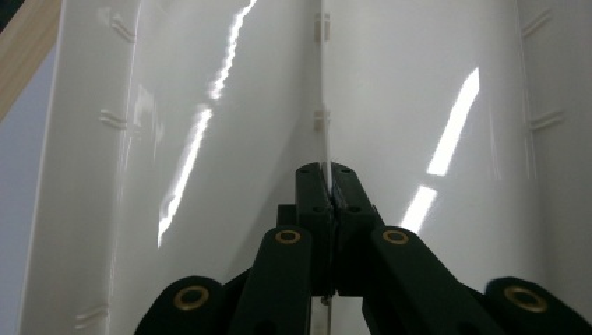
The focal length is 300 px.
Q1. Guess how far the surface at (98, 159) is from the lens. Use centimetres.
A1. Its depth is about 15.8cm.

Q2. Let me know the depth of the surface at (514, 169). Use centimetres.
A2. Looks like 17.3cm.

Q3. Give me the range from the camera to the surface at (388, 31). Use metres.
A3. The camera is 0.186m from the surface at (388, 31).

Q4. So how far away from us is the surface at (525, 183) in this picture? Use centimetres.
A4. Somewhere near 17.1cm.

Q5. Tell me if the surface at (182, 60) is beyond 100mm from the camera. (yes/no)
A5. Yes.

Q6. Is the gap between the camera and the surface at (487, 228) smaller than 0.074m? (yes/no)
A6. No.

